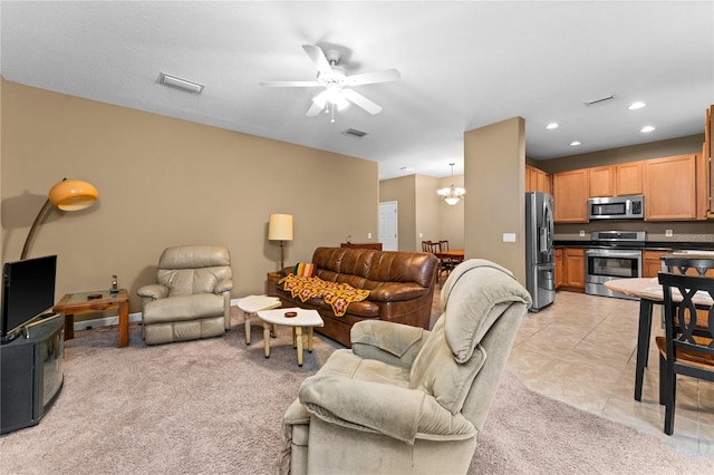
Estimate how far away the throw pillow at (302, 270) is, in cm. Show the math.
Edge pixels: (293, 269), (314, 269)
Physical size ≈ 31.0 cm
Size in pixels = 314 - 293 = 21 px
Focal length ≈ 310 px
Depth = focal length · physical size / size in pixels = 310 · 31.0 / 21 = 457.6 cm
